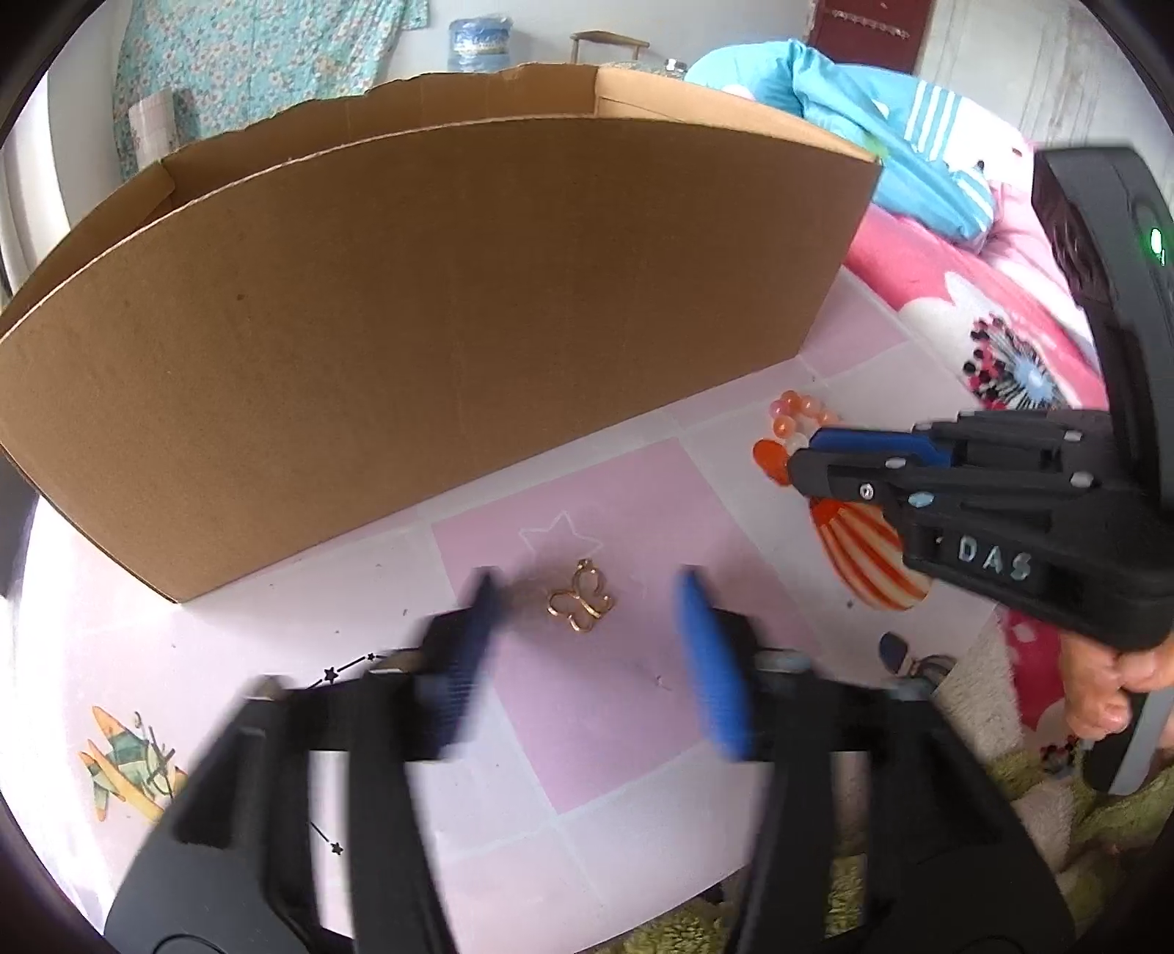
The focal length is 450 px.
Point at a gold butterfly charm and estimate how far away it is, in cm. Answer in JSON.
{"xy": [596, 601], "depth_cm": 12.5}
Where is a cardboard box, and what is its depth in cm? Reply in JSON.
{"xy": [336, 312], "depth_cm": 7.3}
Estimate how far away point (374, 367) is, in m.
0.09
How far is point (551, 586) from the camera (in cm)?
12.6
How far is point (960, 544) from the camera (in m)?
0.07
